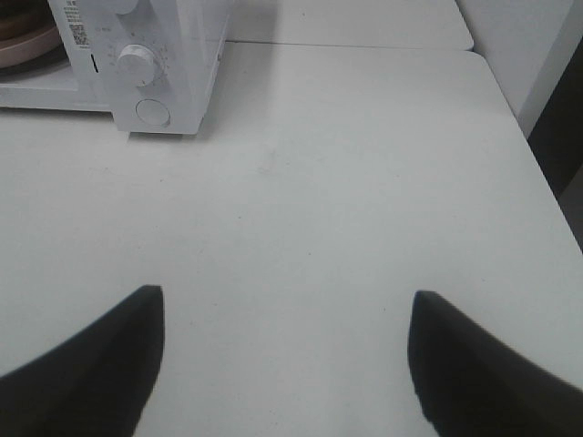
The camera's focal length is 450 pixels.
Operator: What does the round button at <152, 113> measure across? Tell me briefly.
Robot: Somewhere near 3.5 cm.
Operator: The microwave at <138, 61> — depth? Answer in a sentence.
Robot: That's 43.9 cm.
Operator: How far does the microwave at <138, 61> sit from the round button at <152, 113>? Tell me briefly.
Robot: roughly 7.3 cm
